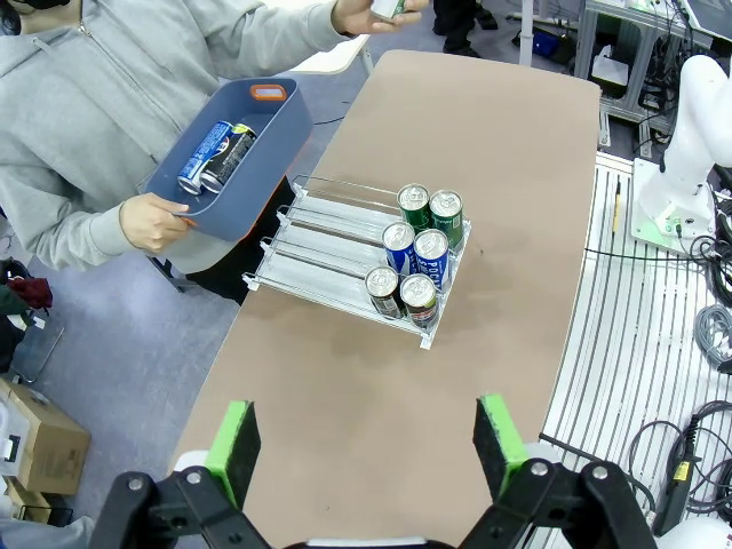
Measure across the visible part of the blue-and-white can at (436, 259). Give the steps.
Actual size ~ 4.9 cm
Edges: (417, 261), (448, 259)
Size in the image = sqrt((448 - 417)**2 + (261 - 259)**2) = 31 px
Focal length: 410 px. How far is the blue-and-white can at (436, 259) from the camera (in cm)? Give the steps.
Distance from the camera = focal length * actual size / size in the image = 410 * 4.9 / 31 = 64.8 cm
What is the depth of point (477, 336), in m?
0.675
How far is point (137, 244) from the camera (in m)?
0.556
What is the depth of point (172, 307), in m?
1.914
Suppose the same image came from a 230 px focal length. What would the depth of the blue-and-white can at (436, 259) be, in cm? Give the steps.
Distance from the camera = focal length * actual size / size in the image = 230 * 4.9 / 31 = 36.4 cm
